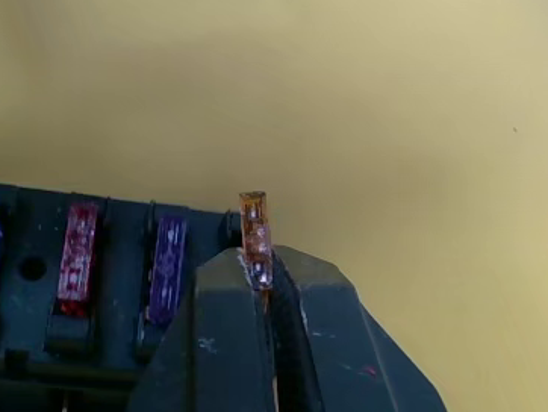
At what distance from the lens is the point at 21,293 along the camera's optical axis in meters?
0.101

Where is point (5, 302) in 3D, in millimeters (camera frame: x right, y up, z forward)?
(-48, -17, 100)

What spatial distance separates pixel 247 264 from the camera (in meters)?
0.090

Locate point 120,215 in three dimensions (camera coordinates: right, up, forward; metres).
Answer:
(-0.030, -0.002, 0.114)

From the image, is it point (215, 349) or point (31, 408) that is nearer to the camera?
point (215, 349)

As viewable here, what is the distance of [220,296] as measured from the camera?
0.076m

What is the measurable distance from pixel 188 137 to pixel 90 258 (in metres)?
0.061

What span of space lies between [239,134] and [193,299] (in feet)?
0.297

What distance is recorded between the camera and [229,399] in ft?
0.199

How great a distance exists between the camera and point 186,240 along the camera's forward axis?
4.48 inches

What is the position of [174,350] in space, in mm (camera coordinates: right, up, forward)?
(-12, -17, 69)

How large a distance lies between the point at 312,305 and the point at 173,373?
0.020 m

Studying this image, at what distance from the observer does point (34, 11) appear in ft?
0.530

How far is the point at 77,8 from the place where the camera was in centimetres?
16.6

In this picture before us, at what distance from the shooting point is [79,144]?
0.478ft

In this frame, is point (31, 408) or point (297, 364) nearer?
point (297, 364)

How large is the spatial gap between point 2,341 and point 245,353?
0.175 ft

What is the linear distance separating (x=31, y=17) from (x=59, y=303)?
0.099 meters

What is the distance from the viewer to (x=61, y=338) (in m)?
0.096

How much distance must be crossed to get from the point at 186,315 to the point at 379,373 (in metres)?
0.025
